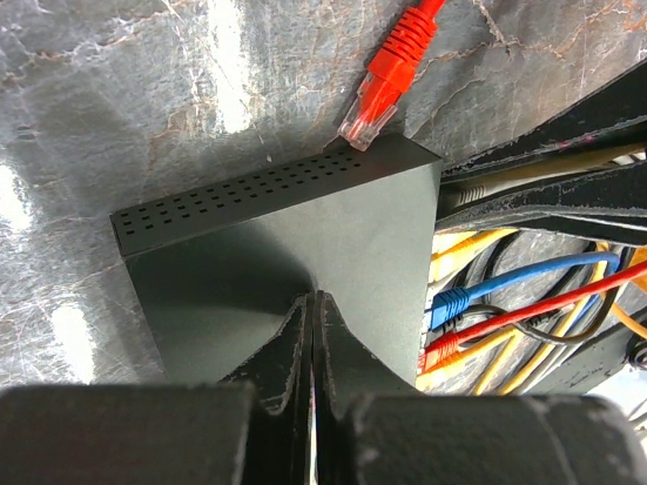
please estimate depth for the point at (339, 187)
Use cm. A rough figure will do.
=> That's 14 cm.
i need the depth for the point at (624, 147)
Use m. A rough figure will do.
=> Somewhere near 0.13 m.
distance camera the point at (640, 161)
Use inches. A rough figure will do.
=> 5 in.
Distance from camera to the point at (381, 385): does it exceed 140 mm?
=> No.
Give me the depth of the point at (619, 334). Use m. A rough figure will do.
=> Depth: 0.49 m.
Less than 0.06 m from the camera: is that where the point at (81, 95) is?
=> No.
